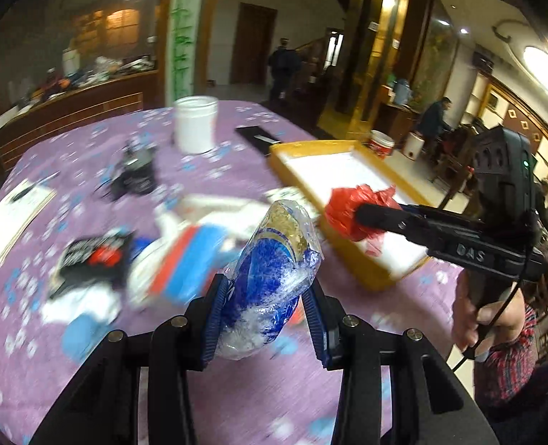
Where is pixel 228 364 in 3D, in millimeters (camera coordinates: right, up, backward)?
(-40, -129, -169)

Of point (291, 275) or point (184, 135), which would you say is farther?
point (184, 135)

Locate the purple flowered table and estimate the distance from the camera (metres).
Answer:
[239, 381], 0.158 metres

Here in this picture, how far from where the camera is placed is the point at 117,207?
0.887ft

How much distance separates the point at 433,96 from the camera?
2685mm

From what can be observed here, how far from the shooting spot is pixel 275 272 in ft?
0.321

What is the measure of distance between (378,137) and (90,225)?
8.611ft

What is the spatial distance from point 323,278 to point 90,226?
1.074 feet

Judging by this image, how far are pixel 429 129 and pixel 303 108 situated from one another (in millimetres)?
2040

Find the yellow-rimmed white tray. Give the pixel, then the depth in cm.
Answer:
[311,150], 44.6 cm

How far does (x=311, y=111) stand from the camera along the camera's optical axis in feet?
8.870

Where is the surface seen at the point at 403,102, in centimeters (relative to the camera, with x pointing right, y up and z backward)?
(156.3, 142.1, -203.3)

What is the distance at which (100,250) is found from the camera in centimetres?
16.2

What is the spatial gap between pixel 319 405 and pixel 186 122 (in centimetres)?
46.3

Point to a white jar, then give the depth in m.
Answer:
(196,126), 0.374 m

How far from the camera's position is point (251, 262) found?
0.104 m

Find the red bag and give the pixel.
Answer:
(352,208)

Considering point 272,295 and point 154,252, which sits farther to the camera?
point 154,252

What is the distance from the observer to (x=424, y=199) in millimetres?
356

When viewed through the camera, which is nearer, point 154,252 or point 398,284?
point 154,252

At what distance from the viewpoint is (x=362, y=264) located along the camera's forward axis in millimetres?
251
